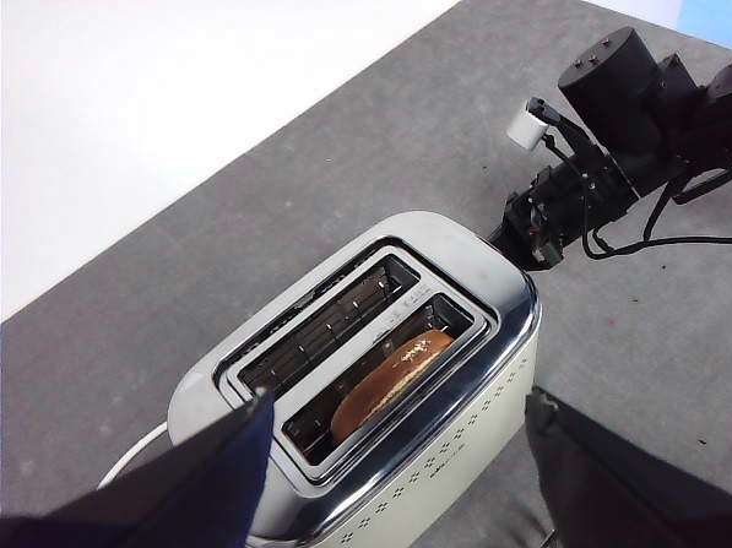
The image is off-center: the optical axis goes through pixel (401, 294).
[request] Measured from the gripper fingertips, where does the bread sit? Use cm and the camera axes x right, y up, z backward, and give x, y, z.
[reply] [0.4, -1.7, -22.9]
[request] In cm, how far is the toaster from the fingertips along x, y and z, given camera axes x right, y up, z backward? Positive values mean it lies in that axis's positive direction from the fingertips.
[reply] [-3.2, -9.2, -18.2]
